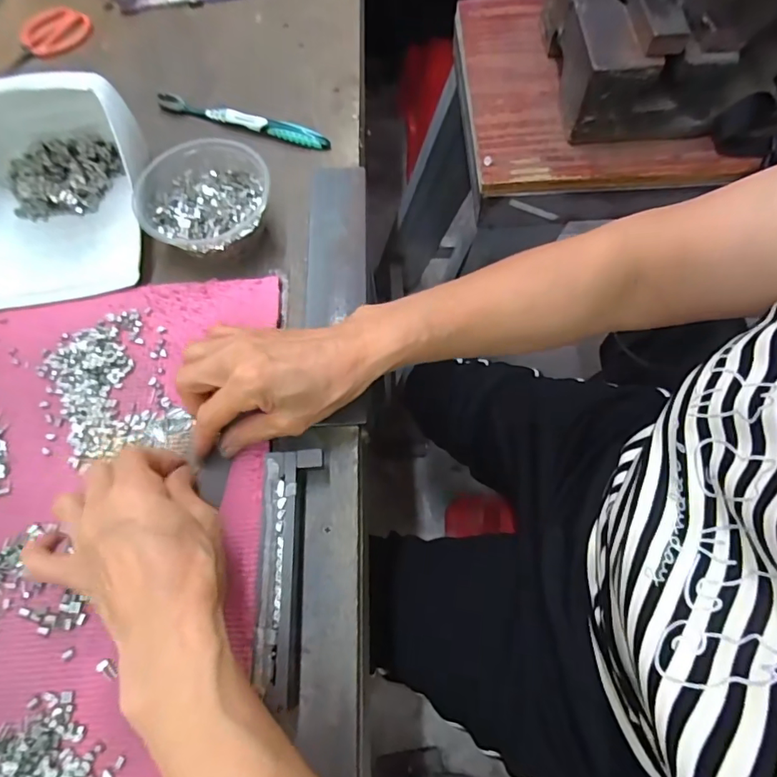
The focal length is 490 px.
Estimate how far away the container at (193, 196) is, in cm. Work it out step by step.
Edges: (133, 196), (268, 196)
Physical size across the line of sight ≈ 11.4 cm
Apparent size = 268 − 133 = 135 px
Distance = focal length × physical size ÷ apparent size = 490 × 11.4 ÷ 135 = 41.4 cm
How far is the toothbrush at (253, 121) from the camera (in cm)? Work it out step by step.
Edges: (157, 98), (331, 144)
Physical size across the line of sight ≈ 17.5 cm
Apparent size = √((331 − 157)² + (144 − 98)²) = 180 px
Distance = focal length × physical size ÷ apparent size = 490 × 17.5 ÷ 180 = 47.6 cm
